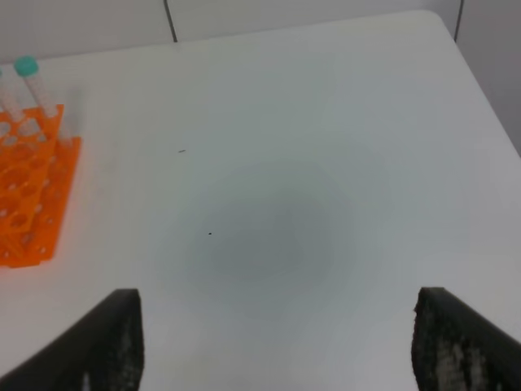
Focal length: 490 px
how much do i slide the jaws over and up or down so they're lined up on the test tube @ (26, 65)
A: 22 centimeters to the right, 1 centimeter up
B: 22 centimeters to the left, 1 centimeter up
B
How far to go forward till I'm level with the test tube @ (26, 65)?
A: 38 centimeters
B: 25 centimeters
A
